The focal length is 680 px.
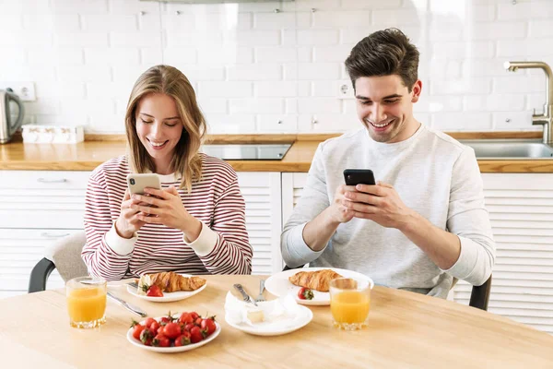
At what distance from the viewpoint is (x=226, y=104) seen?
358 centimetres

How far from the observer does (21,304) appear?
65.7 inches

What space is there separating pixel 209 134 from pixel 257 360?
7.77ft

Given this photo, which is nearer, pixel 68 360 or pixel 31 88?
pixel 68 360

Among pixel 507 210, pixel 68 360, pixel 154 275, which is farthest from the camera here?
pixel 507 210

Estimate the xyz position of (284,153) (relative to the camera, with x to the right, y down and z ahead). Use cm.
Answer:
(4, -14, 314)

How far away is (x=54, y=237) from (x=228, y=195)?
4.57ft

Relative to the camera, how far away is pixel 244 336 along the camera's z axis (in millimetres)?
1463

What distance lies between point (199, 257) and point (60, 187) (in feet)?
4.31

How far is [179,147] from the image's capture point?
2211 mm

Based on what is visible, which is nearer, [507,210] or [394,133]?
[394,133]

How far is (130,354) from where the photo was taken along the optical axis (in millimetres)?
1380

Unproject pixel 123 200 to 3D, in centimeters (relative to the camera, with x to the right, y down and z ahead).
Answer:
(-44, 5, 194)

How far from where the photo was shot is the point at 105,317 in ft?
5.17

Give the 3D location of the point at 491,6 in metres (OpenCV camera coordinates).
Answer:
(1.04, -0.86, 3.28)

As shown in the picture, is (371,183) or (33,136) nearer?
(371,183)

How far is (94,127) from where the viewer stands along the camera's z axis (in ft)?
12.1

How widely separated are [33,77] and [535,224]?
2.65 m

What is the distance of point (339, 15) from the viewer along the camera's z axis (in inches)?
134

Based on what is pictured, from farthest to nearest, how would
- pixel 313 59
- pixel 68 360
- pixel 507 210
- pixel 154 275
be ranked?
pixel 313 59 > pixel 507 210 > pixel 154 275 > pixel 68 360

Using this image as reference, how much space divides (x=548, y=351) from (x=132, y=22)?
2.81 metres

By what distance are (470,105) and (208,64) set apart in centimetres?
135

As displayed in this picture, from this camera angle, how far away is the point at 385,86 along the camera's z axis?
1940 millimetres
